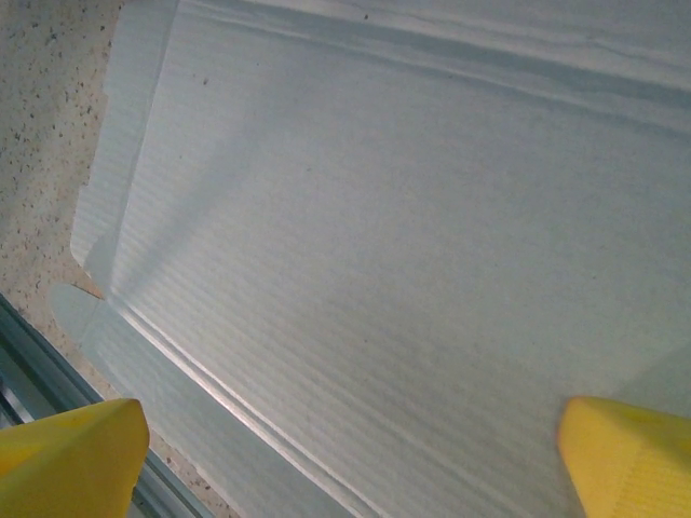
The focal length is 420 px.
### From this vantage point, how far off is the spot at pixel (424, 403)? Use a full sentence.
The spot at pixel (424, 403) appears at a camera distance of 4.4 inches.

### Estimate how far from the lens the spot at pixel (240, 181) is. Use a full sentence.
The spot at pixel (240, 181) appears at a camera distance of 5.7 inches.

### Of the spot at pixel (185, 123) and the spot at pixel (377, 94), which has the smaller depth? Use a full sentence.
Depth-wise, of the spot at pixel (185, 123) and the spot at pixel (377, 94), the nearer is the spot at pixel (377, 94).

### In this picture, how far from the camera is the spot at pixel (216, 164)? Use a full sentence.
The distance between the camera and the spot at pixel (216, 164) comes out to 5.9 inches.

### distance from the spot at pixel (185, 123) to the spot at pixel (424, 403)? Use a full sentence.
A straight line from the spot at pixel (185, 123) to the spot at pixel (424, 403) would be 5.1 inches long.

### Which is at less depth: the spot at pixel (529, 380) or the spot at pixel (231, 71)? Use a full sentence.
Of the spot at pixel (529, 380) and the spot at pixel (231, 71), the camera is closer to the spot at pixel (529, 380).

